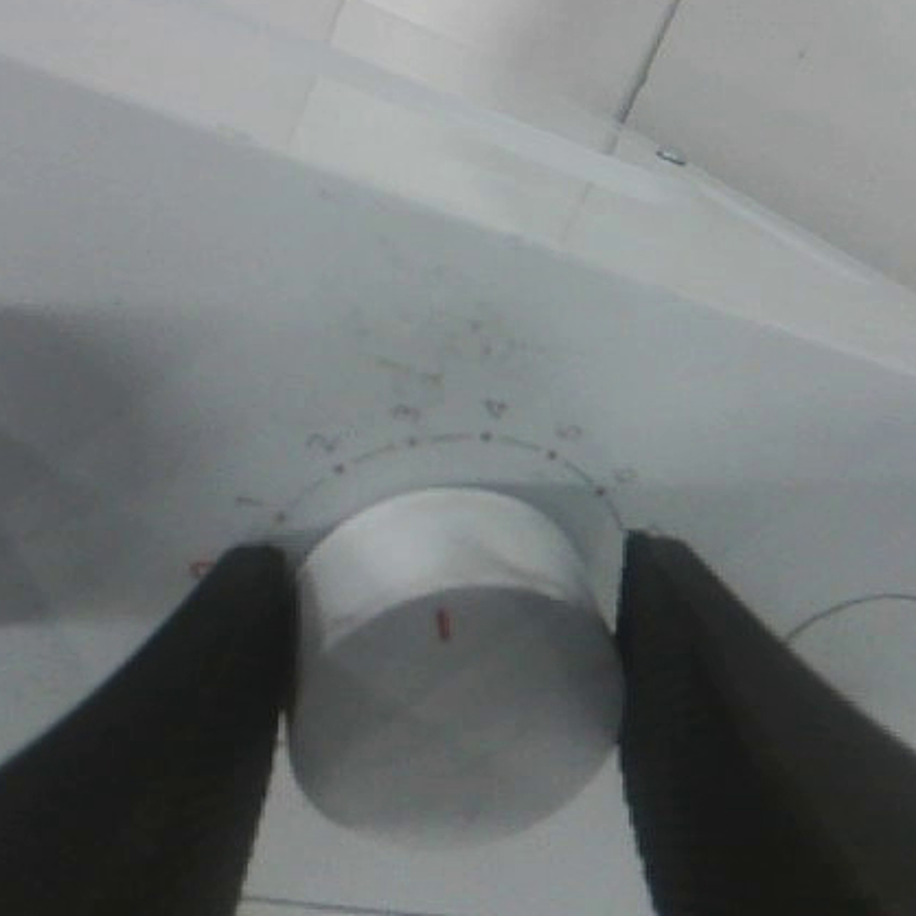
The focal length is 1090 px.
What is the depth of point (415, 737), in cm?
11.4
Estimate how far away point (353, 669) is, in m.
0.110
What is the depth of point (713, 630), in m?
0.096
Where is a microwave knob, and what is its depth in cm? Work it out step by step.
Location: (445, 708)
Opposite edges: (454, 487), (454, 842)
Apparent size = 842 - 487 = 355 px
Physical size ≈ 3.8 cm
Distance from the camera = focal length × physical size / apparent size = 1090 × 3.8 / 355 = 11.7 cm
